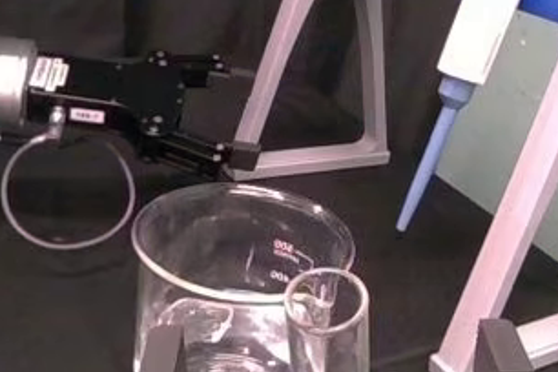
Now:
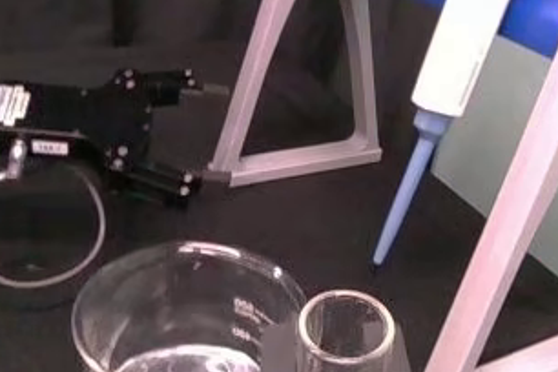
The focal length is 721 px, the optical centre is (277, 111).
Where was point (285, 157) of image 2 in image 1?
[298, 155]
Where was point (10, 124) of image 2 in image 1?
[50, 91]
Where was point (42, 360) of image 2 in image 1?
[73, 319]
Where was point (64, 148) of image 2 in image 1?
[101, 116]
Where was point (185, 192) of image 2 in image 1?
[217, 159]
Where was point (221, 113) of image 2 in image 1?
[236, 112]
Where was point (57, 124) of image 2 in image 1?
[95, 93]
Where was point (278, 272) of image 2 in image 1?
[318, 210]
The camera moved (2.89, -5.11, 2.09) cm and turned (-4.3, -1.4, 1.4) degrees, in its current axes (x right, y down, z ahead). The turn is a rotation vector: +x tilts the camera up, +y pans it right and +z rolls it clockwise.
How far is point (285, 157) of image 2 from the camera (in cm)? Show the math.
Same point in image 1: (298, 155)
Lens distortion: small
Without the rotation = (298, 155) rotated by (4.3, 1.4, -1.4) degrees = (316, 100)
Shift in y = 100 - 157 = -57 px
Pixels from centre = 100 - 111 = -11 px
Depth = (focal length * move down - pixels from centre * move ahead) / shift = (721 * (-5.11) - (-11) * 2.09) / (-57) = (-3684.31 - (-22.99)) / (-57) = -3661.32 / (-57) = 64.2 cm
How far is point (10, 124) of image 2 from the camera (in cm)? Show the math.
Same point in image 1: (50, 91)
Lens distortion: small
Without the rotation = (50, 91) rotated by (4.3, 1.4, -1.4) degrees = (67, 42)
Shift in y = 42 - 124 = -82 px
Pixels from centre = 42 - 111 = -69 px
Depth = (focal length * move down - pixels from centre * move ahead) / shift = (721 * (-5.11) - (-69) * 2.09) / (-82) = (-3684.31 - (-144.21)) / (-82) = -3540.1 / (-82) = 43.2 cm
